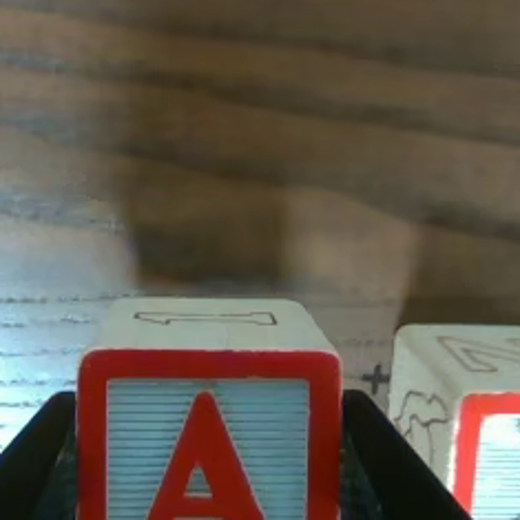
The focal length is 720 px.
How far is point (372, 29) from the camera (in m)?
0.13
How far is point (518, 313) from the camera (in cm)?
14.0
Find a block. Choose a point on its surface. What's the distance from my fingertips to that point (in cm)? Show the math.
Where the fingertips would meet: pixel (195, 430), depth ≈ 9.5 cm
Block: pixel (209, 372), depth ≈ 7.9 cm
Ahead = object depth - fingertip depth = 7.9 - 9.5 = -1.6 cm
Right of the fingertips ≈ 0.2 cm
Down from the fingertips ≈ -1.2 cm
Total distance = √(ahead² + right² + down²) = √((-1.6)² + 0.2² + (-1.2)²) = 2.0 cm
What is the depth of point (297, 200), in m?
0.13
